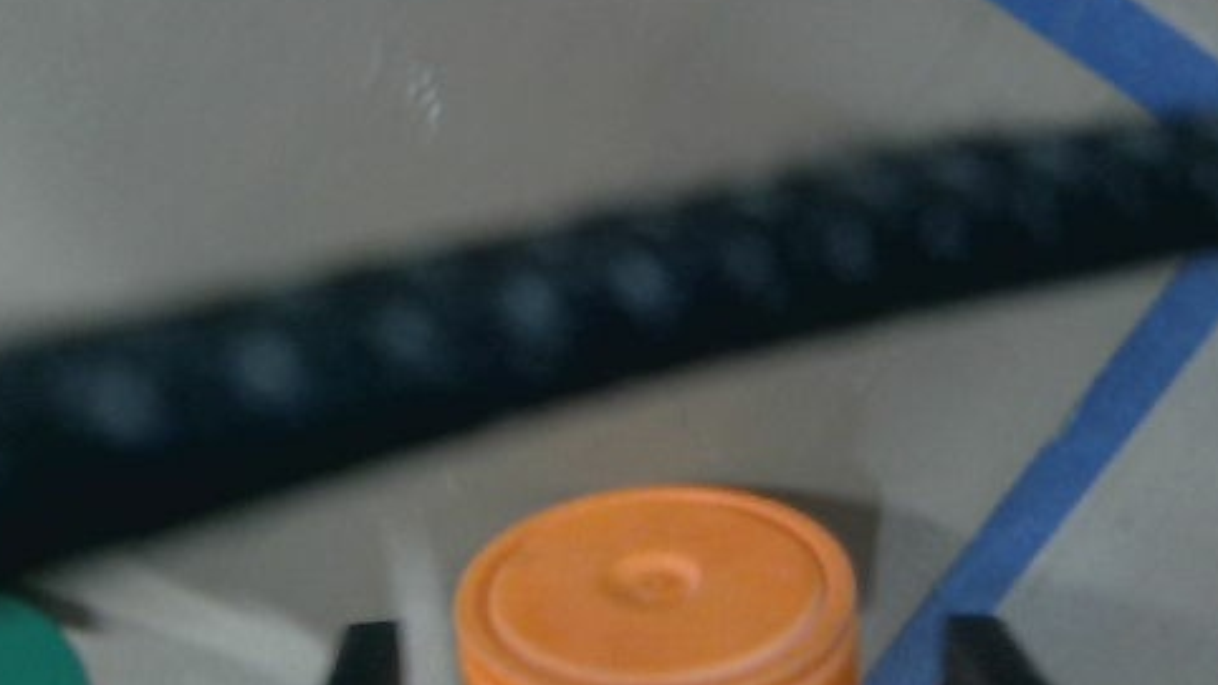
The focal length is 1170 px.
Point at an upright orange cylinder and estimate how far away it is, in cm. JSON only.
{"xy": [660, 650], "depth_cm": 13.0}
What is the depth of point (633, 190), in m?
0.150
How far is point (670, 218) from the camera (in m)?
0.152
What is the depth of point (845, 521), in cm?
16.5
